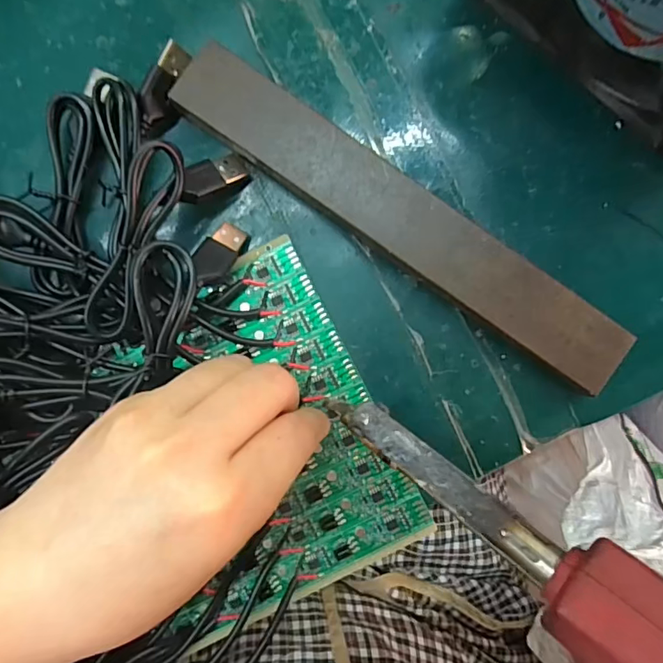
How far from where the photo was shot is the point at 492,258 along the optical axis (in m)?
0.199

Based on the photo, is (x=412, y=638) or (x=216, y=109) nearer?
(x=216, y=109)

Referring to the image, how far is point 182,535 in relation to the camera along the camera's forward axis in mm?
134

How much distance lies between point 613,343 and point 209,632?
0.206m

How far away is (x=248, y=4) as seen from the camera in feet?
0.703

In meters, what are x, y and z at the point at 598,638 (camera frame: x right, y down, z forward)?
(0.067, 0.077, 0.125)

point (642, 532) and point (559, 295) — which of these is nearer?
point (559, 295)

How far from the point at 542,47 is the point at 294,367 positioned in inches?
6.80

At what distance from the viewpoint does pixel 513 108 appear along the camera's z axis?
0.214m

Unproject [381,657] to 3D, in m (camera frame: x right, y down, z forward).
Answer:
(0.028, 0.180, 0.274)

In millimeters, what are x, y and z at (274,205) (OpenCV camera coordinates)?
(-24, -55, 215)

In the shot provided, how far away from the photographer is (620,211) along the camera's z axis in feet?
0.703

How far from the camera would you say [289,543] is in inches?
8.46

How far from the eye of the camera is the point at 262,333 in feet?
0.702

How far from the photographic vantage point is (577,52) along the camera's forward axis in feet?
0.687

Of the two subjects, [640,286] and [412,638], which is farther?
[412,638]

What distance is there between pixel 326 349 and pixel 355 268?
37mm

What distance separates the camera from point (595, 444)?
388 millimetres

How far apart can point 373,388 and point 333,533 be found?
6.5 cm

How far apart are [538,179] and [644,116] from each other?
4.8 cm

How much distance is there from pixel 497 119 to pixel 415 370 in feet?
0.374
